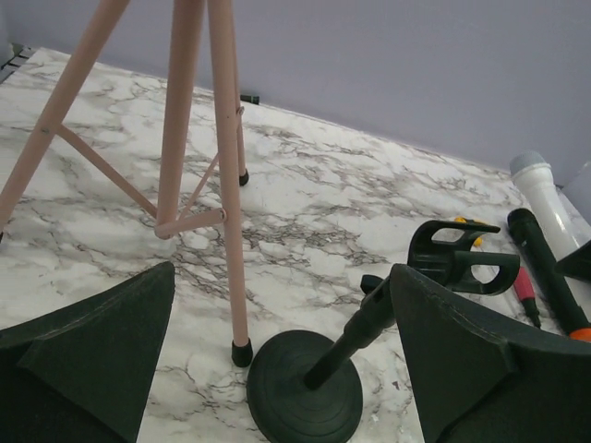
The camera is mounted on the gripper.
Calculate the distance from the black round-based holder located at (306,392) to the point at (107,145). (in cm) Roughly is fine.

The straight-line distance between the black round-based holder located at (306,392) and the point at (107,145) is 40 cm.

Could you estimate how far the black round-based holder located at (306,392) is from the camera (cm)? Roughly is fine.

From the viewpoint of this photo, the black round-based holder located at (306,392) is 32 cm away.

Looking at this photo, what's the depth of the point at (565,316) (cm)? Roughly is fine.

The z-distance from the camera to the point at (565,316) is 52 cm.

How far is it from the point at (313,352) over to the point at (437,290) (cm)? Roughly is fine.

The distance of the point at (313,352) from the point at (437,290) is about 26 cm.

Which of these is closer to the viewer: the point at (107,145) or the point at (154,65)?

Looking at the point at (107,145) and the point at (154,65), the camera sits closer to the point at (107,145).

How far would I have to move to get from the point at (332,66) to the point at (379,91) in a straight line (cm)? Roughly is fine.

A string stretched from the point at (332,66) to the point at (379,91) would measure 10 cm.

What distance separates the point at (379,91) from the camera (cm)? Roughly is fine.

The scene depth at the point at (379,91) is 69 cm.

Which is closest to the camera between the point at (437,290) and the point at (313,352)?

Measured from the camera, the closer of the point at (437,290) and the point at (313,352) is the point at (437,290).

